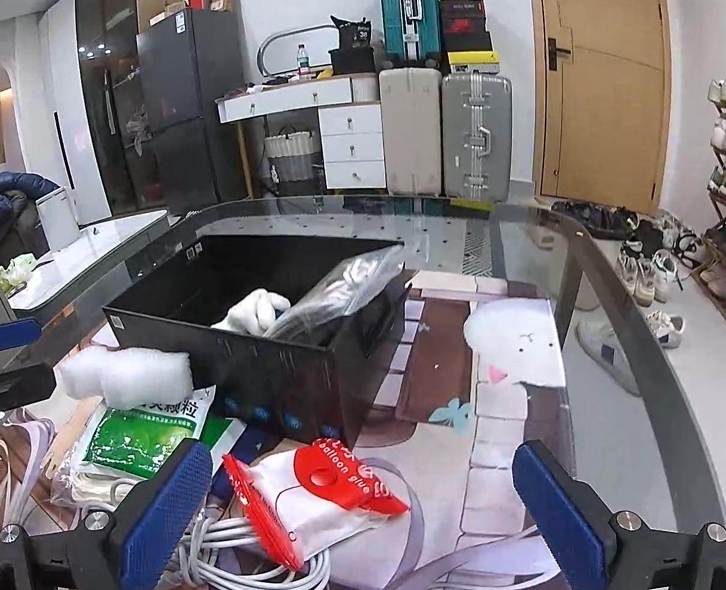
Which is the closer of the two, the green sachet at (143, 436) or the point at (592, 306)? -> the green sachet at (143, 436)
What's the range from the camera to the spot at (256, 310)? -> about 26.6 cm
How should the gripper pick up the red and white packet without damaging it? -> Grip it gently, without crushing it.
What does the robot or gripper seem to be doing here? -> Probably sorting small items on a table.
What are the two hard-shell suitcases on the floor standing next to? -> They are standing next to a white desk with drawers.
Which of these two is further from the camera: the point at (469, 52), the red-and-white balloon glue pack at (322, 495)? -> the point at (469, 52)
